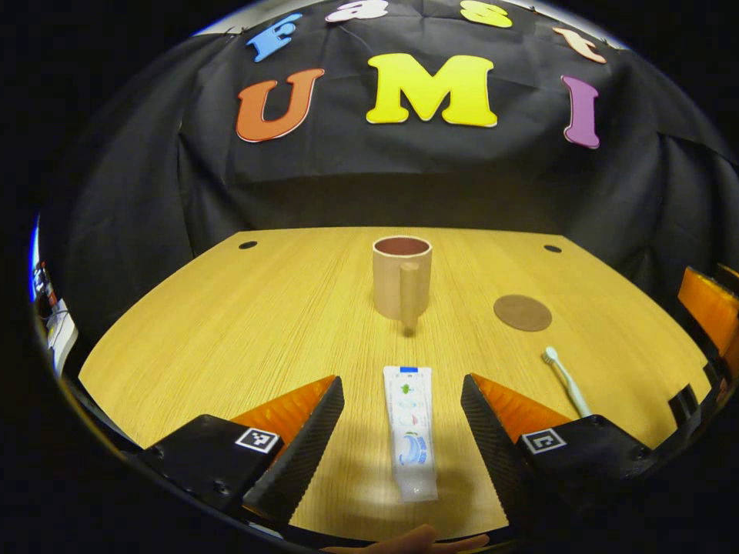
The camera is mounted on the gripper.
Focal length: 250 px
1. Would you say the light wooden desktop seen at (240, 323) is behind the slim white toothbrush seen at (572, 387), depth-wise, from the camera's view? True or false?
True
2. Would you say the round flat brown coaster seen at (523, 312) is behind point (215, 365), depth-wise, from the camera's view? True or false?
True
3. Would you say point (479, 406) is behind point (538, 147), depth-wise, from the camera's view? True or false?
False
4. Would you say point (392, 121) is behind point (365, 347), depth-wise, from the camera's view? True or false?
True
5. Would you say point (355, 145) is behind point (230, 202), depth-wise, from the camera's view? True or false?
False
6. Q: distance between the round flat brown coaster seen at (523, 312) and the slim white toothbrush seen at (572, 387)?
~16.3 cm
7. Now find how far point (392, 121) is from the light wooden desktop seen at (240, 323).
~59.8 cm
